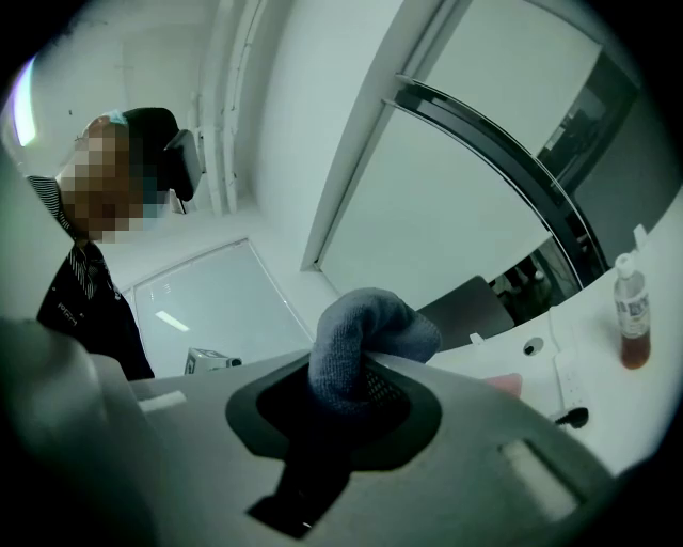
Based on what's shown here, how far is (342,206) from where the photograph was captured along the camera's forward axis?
98.6 cm

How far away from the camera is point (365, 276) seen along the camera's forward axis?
1081 millimetres

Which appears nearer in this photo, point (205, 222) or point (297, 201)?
point (297, 201)

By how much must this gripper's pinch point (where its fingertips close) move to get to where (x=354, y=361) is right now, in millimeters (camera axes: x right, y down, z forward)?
(15, 1, -18)

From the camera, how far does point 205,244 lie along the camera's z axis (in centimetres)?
125.2

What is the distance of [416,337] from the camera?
11.2cm

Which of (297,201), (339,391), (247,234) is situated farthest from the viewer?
(247,234)

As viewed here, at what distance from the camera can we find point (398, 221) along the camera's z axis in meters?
0.750

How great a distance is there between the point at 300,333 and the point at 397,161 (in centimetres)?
126.5

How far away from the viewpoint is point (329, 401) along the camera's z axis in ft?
0.256

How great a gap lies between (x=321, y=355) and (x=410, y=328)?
0.070 meters

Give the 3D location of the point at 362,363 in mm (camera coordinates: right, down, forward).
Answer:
(13, 58, 92)

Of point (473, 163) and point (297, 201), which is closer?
point (473, 163)

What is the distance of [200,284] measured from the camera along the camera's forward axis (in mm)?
1073

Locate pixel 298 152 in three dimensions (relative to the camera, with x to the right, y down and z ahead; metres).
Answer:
(-0.262, -0.723, 0.832)

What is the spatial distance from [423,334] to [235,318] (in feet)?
4.354

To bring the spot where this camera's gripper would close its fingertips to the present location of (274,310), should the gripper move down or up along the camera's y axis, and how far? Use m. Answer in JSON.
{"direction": "down", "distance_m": 0.258}

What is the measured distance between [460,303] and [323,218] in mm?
902

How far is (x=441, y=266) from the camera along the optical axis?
677 millimetres

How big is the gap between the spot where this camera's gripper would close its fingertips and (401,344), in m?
0.053

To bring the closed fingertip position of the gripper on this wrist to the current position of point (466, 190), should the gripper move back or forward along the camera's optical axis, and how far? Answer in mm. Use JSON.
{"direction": "forward", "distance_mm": 373}

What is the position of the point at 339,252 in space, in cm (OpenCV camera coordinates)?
(-1.1, -13.8, 118.3)

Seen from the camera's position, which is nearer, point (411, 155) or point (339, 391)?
point (339, 391)

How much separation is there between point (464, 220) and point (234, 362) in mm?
821

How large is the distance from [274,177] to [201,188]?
0.949 m

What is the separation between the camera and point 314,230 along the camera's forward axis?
1084mm

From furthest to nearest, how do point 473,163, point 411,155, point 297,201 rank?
point 297,201, point 411,155, point 473,163
